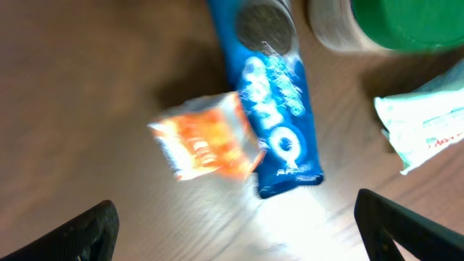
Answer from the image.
A pointer held at the green cap @ x=409, y=25 should indicate the crinkled packet @ x=201, y=131. Which way in the image does it aim horizontally, left or right?
Left

Turning the camera which way, left or right, would fail to move the green cap @ x=409, y=25 toward the centre of the frame?
Left

